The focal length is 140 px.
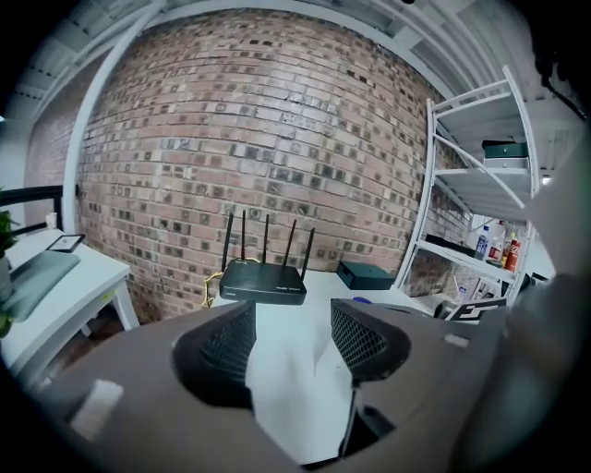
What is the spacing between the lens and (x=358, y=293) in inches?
20.18

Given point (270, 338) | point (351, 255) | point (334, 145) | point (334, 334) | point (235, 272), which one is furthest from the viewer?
point (351, 255)

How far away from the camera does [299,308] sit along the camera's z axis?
1.245 feet

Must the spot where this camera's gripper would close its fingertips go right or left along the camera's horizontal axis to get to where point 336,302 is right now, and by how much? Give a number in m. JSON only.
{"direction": "right", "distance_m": 0.022}

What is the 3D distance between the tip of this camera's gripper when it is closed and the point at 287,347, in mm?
230

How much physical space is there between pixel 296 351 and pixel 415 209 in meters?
0.92

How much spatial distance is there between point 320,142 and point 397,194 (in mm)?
486

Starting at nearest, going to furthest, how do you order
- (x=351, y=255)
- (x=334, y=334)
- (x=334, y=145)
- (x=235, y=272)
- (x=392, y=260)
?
1. (x=334, y=334)
2. (x=235, y=272)
3. (x=334, y=145)
4. (x=351, y=255)
5. (x=392, y=260)

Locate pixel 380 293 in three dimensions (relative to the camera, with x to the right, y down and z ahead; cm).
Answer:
(38.1, 26.6, 53.5)

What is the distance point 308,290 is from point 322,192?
400mm

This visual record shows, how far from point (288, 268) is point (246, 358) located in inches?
17.50

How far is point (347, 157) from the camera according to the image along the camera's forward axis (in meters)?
0.56

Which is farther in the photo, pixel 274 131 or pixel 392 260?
pixel 392 260

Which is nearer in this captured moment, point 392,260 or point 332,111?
point 332,111

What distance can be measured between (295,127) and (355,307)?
650mm

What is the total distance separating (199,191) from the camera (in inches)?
19.66

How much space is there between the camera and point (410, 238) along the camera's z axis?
2.350 ft

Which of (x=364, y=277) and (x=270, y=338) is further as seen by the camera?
(x=364, y=277)

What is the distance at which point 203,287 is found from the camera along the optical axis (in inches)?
23.30

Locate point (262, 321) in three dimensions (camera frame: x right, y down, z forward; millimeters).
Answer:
(-78, 214, 303)

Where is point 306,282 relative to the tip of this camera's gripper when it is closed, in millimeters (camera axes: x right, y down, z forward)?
(36, 140, 424)

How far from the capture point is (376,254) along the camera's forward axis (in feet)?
2.27

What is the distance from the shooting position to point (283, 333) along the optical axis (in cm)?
27.8

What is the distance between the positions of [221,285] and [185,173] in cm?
49.5

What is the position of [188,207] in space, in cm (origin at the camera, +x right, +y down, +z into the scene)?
(-45.0, -11.1, 50.5)

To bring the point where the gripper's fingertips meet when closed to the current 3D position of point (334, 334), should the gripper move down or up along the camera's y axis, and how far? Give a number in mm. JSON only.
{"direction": "down", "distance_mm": 23}

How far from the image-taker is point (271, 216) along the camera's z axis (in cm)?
56.9
